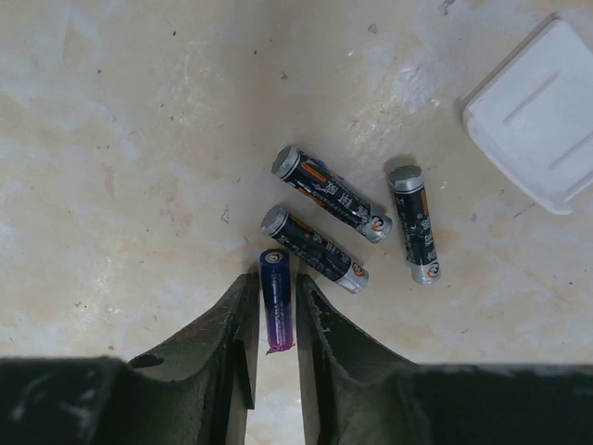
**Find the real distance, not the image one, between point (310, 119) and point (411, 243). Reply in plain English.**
0.052 m or so.

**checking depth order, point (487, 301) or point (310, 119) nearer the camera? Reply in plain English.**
Looks like point (310, 119).

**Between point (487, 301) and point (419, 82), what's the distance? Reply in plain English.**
I get 0.092 m.

